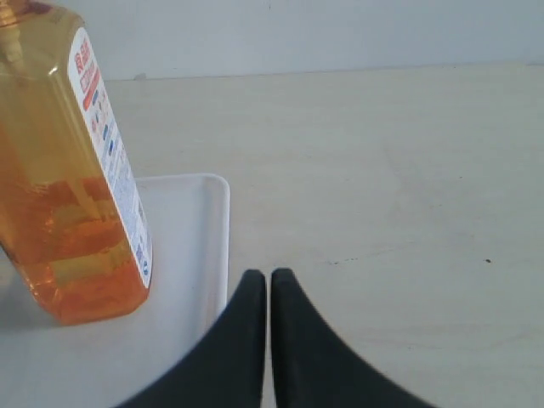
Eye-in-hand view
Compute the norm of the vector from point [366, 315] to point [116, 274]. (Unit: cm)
Roughly 17.9 centimetres in a straight line.
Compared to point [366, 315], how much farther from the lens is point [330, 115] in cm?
by 25.2 centimetres
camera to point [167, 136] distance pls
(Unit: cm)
That's 53.1 centimetres.
